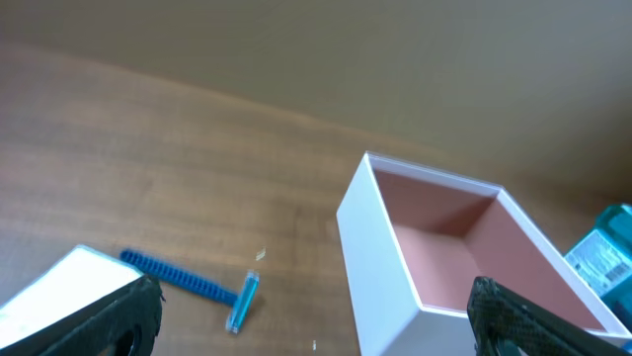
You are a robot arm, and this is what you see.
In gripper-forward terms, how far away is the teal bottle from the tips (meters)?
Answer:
Approx. 0.221 meters.
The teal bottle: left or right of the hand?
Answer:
Right, as far as I can tell.
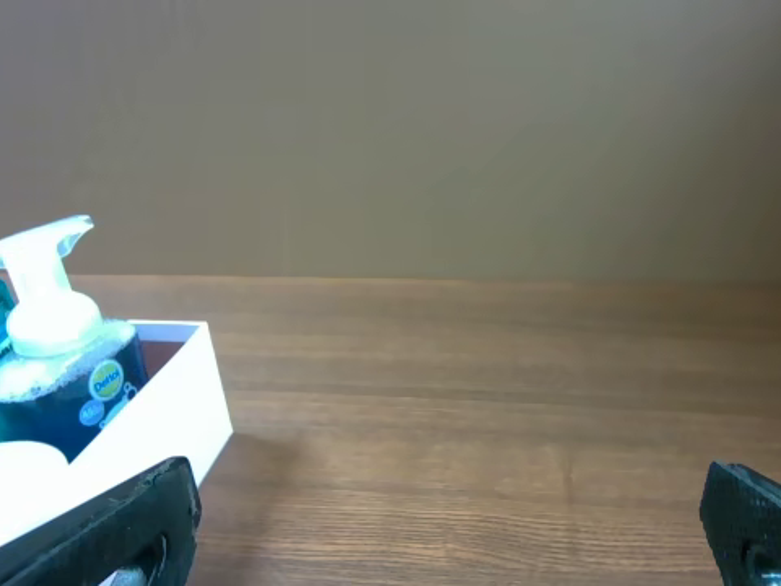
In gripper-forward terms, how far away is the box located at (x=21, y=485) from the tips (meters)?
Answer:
Approx. 0.104 meters.
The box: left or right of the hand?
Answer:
Left, as far as I can tell.
